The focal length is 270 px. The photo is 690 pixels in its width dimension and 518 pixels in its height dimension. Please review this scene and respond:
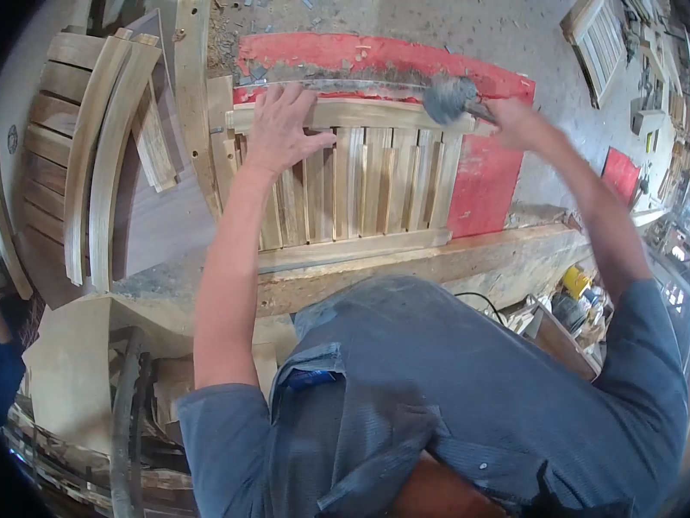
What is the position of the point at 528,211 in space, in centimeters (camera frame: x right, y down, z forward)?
(53.4, -13.8, 63.4)

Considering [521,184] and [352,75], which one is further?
[521,184]

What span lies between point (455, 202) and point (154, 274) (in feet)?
4.84

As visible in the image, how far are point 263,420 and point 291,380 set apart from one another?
56mm

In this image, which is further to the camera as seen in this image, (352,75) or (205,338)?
(352,75)

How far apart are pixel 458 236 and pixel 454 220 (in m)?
0.05

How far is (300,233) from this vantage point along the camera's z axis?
0.49 metres

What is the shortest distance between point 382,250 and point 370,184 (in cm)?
15.1

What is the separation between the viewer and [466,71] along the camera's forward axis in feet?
1.22

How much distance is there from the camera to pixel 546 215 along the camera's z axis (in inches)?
26.33

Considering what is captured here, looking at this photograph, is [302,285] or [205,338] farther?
[302,285]

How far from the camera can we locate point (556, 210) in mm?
668

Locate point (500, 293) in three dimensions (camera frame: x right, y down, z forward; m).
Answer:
(1.475, 0.341, 2.211)

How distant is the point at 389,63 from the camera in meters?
0.35

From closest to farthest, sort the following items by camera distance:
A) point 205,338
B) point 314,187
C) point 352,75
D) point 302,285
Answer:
point 205,338
point 352,75
point 314,187
point 302,285

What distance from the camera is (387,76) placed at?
0.36 m

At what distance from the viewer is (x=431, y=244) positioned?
22.66 inches

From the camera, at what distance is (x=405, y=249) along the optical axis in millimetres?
567

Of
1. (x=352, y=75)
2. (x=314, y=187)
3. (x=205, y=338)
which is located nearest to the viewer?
(x=205, y=338)

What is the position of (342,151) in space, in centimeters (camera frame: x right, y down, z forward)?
(-0.6, -17.8, 41.5)

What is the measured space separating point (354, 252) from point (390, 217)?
4.01 inches

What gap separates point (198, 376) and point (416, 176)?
1.570ft

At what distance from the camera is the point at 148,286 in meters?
1.26
